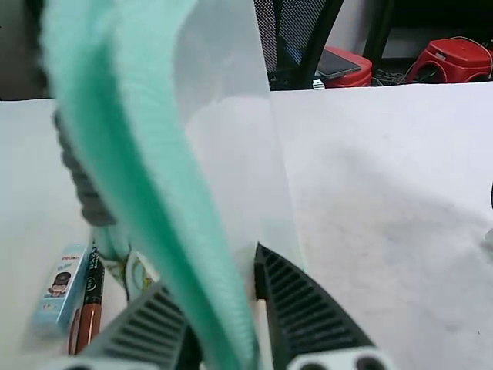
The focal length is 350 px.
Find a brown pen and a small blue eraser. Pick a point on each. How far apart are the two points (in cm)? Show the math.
Brown pen: pixel (93, 294), depth ≈ 22.2 cm
Small blue eraser: pixel (62, 292), depth ≈ 21.7 cm
Difference in the image plane ≈ 1.8 cm
Depth difference = 22.2 - 21.7 = 0.5 cm
Total distance = √(difference in the image plane² + depth difference²) = √(1.8² + 0.5²) = 1.9 cm
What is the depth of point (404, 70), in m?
1.893
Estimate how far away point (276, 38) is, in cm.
68.0
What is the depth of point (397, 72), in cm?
189.6
